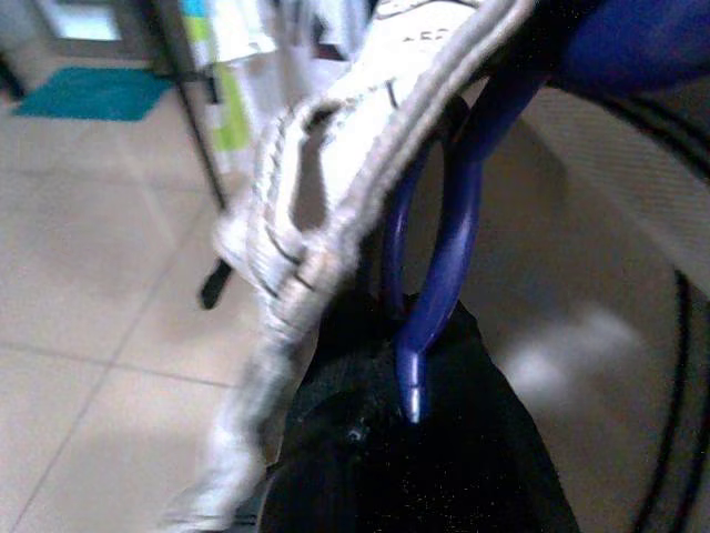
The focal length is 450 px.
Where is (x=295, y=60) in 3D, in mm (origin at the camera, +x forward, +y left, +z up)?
(604, 80, 277)

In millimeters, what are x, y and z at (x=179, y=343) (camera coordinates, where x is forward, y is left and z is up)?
(902, 354, -159)

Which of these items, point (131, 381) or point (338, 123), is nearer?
point (338, 123)

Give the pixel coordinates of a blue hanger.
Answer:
(445, 239)

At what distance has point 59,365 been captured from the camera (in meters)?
0.877

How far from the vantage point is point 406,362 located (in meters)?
0.065

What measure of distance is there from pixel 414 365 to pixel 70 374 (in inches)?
39.29

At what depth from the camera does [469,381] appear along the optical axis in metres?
0.064

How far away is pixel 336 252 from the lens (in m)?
0.063

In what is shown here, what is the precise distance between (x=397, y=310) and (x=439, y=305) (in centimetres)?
1.3

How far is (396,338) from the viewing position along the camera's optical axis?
68mm

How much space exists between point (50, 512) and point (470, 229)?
92.4 centimetres

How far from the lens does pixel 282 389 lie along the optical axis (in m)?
0.076

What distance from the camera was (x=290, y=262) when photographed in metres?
0.069

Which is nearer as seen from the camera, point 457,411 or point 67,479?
point 457,411

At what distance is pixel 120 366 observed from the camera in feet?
2.878
